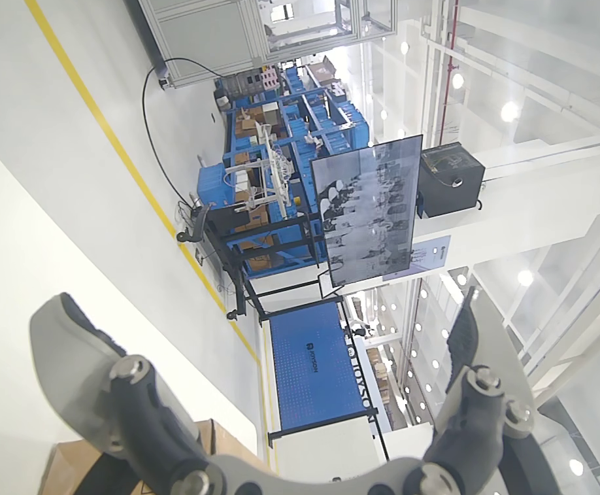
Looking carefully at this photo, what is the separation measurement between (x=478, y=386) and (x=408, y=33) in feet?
22.059

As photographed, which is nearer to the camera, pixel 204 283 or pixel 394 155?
pixel 394 155

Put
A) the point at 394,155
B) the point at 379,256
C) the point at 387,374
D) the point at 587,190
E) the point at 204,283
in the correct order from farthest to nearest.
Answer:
the point at 387,374 → the point at 587,190 → the point at 379,256 → the point at 204,283 → the point at 394,155

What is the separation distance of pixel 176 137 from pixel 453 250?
3.159 meters

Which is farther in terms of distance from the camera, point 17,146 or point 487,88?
point 487,88

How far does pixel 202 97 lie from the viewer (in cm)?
401.8

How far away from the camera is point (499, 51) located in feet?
14.977

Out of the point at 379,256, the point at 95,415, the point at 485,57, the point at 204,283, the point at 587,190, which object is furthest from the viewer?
the point at 485,57

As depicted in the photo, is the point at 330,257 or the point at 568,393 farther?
the point at 568,393

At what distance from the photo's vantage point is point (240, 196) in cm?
299.3

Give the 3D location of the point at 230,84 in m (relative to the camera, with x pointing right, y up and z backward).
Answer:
(-1.085, 2.549, -5.144)

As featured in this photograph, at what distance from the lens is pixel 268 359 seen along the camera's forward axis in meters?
3.654

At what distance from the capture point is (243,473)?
2.29 inches

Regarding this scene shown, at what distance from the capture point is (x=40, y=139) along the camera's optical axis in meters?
1.207

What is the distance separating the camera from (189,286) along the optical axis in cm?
222.6

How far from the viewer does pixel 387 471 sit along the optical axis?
0.057m

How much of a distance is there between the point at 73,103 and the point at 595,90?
5.529 m

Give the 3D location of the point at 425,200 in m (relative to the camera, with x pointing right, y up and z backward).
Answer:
(1.337, 0.505, -3.328)

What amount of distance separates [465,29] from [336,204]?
4.632 meters

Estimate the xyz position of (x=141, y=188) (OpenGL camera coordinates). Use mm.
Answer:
(-939, 347, -1924)

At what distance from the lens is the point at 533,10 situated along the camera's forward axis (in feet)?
13.226

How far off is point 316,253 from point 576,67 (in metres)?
4.253

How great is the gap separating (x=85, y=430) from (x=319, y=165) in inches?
85.84
